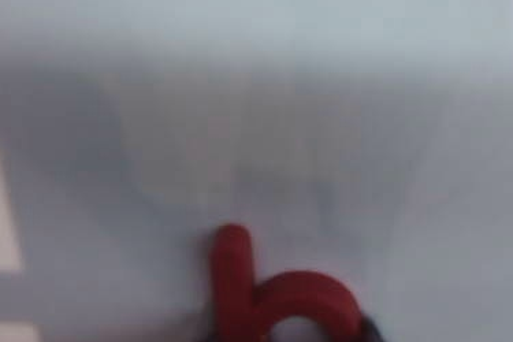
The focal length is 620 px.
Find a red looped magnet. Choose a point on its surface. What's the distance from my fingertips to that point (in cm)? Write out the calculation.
Where the fingertips would meet: at (288, 334), depth ~ 9.6 cm
Red looped magnet: at (249, 309), depth ~ 9.2 cm
Forward = object depth - fingertip depth = 9.2 - 9.6 = -0.4 cm
Right of the fingertips ~ -0.5 cm
Down from the fingertips ~ -0.5 cm
Distance = sqrt(forward**2 + right**2 + down**2) = sqrt((-0.4)**2 + (-0.5)**2 + (-0.5)**2) = 0.8 cm
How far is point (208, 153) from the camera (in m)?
0.090
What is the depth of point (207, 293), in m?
0.099
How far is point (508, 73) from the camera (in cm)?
8.4
